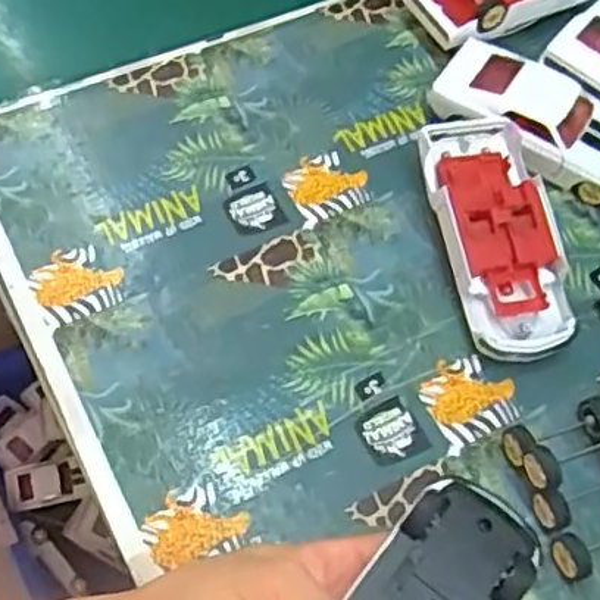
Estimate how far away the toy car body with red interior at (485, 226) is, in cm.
44.1
